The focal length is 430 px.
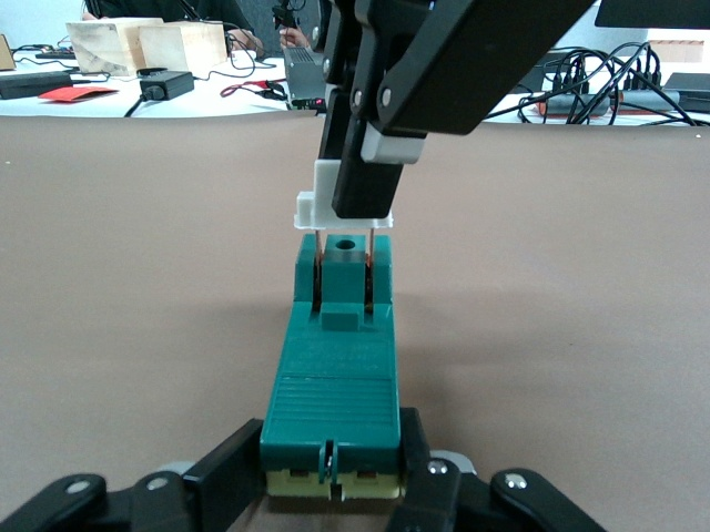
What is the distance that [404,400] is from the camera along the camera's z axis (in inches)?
6.84

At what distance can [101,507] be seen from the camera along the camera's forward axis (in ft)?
0.328

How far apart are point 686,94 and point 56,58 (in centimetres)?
139.7

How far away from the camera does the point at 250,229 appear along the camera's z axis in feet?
0.979

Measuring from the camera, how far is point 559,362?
0.192 meters

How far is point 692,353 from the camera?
19.7cm

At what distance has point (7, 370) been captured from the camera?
0.609ft

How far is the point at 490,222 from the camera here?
311mm

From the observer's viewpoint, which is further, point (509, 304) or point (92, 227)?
point (92, 227)

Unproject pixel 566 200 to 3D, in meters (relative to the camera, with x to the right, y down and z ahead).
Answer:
(0.169, -0.057, 0.347)

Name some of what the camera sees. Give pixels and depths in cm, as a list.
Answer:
- switch [333,389]: 14.0 cm

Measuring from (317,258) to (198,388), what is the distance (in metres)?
0.074

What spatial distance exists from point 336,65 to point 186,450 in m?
0.152

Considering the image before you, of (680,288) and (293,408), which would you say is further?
(680,288)

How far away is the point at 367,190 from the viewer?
159 mm

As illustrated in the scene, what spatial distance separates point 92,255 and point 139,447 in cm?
16.3

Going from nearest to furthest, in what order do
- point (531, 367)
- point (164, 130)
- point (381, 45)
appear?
point (381, 45), point (531, 367), point (164, 130)

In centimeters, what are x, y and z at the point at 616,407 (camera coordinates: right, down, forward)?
(10.3, 5.5, 17.1)
